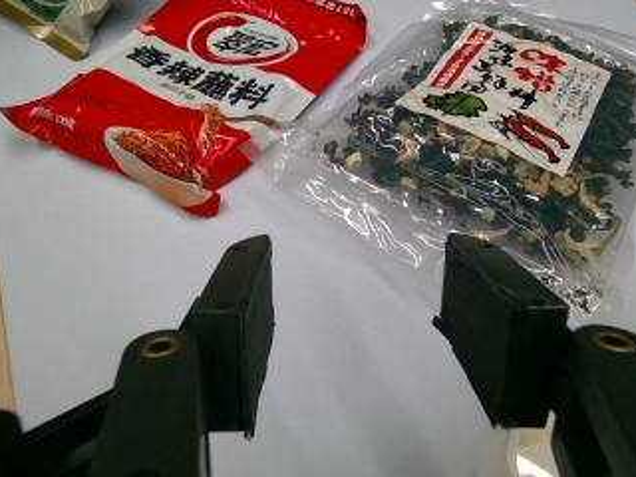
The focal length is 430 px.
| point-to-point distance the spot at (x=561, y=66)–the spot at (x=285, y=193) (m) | 0.201 |
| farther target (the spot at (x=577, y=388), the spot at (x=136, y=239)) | spot at (x=136, y=239) |
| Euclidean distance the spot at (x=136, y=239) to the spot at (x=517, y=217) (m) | 0.194 |
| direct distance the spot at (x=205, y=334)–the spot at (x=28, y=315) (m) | 0.181 |
